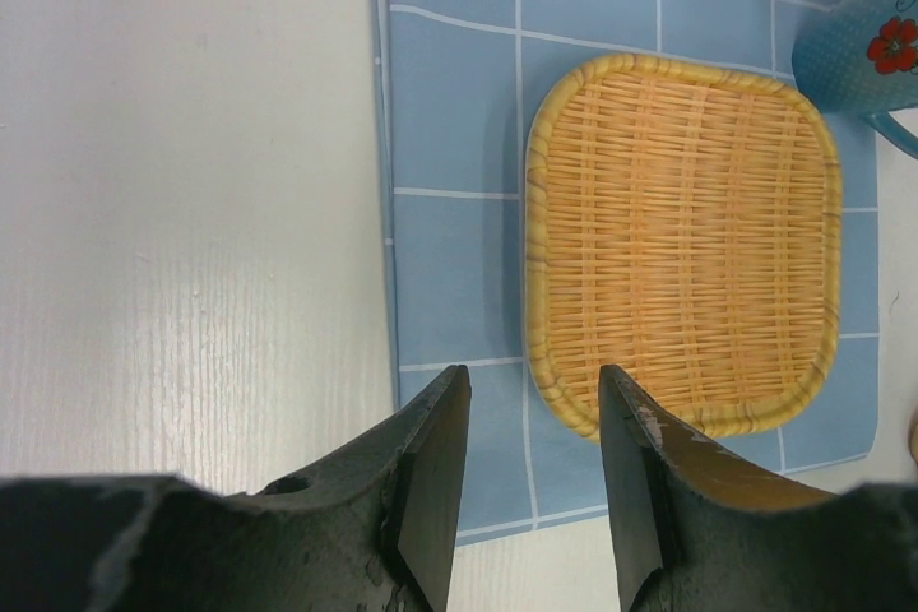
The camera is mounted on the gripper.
What lateral offset separates the mug from the gripper's fingertips?
[A] 177 mm to the left
[B] 177 mm to the right
B
How far forward must the end effector still travel before its fingertips come level with the woven yellow square tray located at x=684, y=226?
[A] 50 mm
[B] 149 mm
[C] 86 mm
B
What's the distance between the gripper's fingertips and the square blue cloth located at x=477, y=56?
[A] 185 mm
[B] 268 mm
A
Is the woven yellow square tray rightward of where the gripper currently is?
[A] No
[B] Yes
B
Along the gripper's pointing direction, how far is the fingertip plane from the mug?
[A] 188 mm
[B] 107 mm
A
